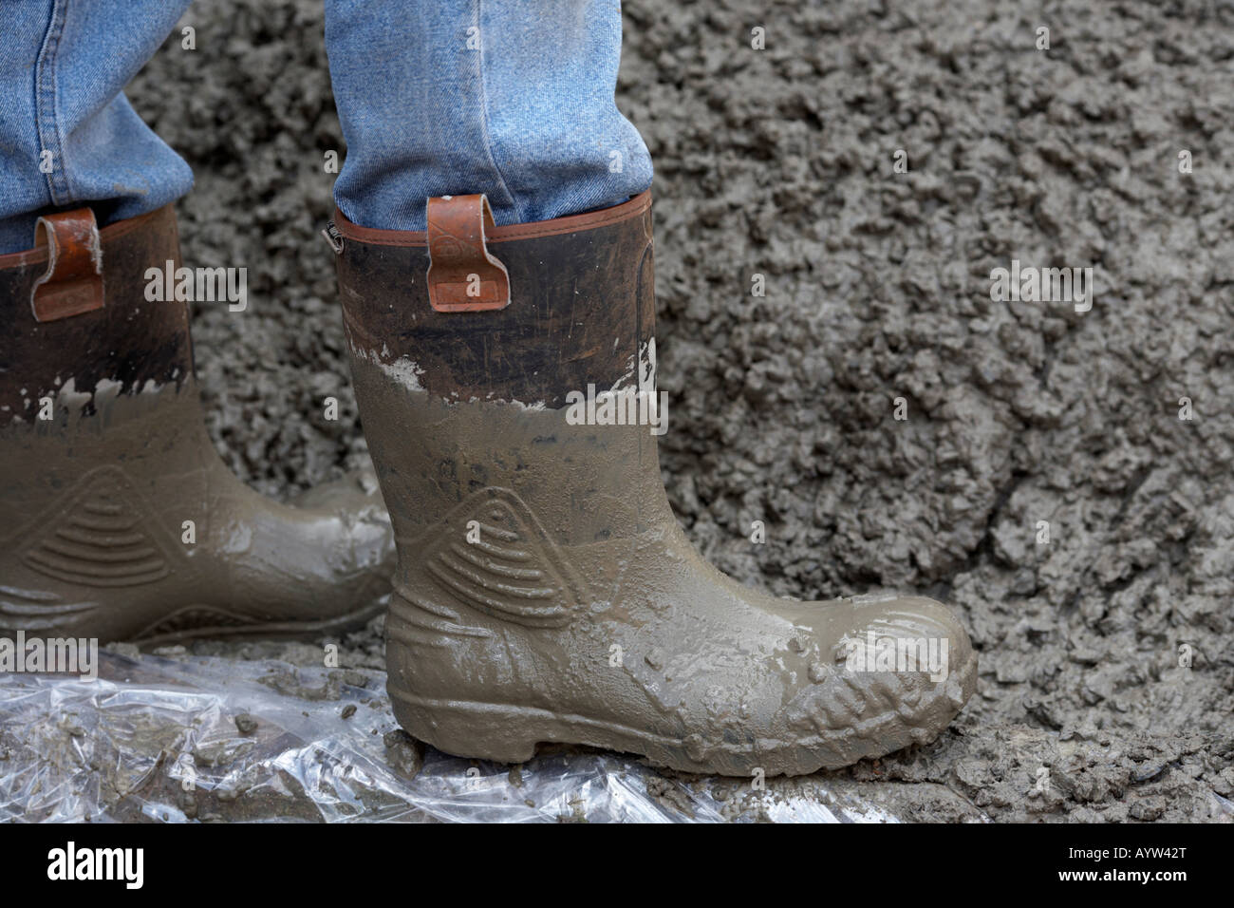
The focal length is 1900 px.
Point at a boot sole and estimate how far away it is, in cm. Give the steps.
Position in the image: (667, 752)
Endpoints: (396, 718), (939, 732)
Span in the image = √((939 − 396)² + (732 − 718)²) = 543 px
Actual span ≈ 30.1 cm
Depth = focal length × actual span ÷ span in the image = 1900 × 30.1 ÷ 543 = 105.3 cm
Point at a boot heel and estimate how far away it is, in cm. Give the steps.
Position in the image: (470, 728)
Endpoints: (394, 711), (551, 739)
Span in the image = √((551 − 394)² + (739 − 711)²) = 159 px
Actual span ≈ 8.9 cm
Depth = focal length × actual span ÷ span in the image = 1900 × 8.9 ÷ 159 = 106.4 cm
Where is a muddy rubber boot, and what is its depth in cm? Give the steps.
Position in the image: (588, 525)
Endpoints: (336, 214), (800, 772)
Span in the image = √((800 − 336)² + (772 − 214)²) = 726 px
Actual span ≈ 39.6 cm
Depth = focal length × actual span ÷ span in the image = 1900 × 39.6 ÷ 726 = 103.6 cm
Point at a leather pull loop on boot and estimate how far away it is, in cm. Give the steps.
Position in the image: (463, 257)
Endpoints: (452, 196), (473, 312)
Span in the image = √((473 − 452)² + (312 − 196)²) = 118 px
Actual span ≈ 5.9 cm
Depth = focal length × actual span ÷ span in the image = 1900 × 5.9 ÷ 118 = 95.0 cm
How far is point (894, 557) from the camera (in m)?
1.245
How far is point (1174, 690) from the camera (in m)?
1.111
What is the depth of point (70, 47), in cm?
102.3
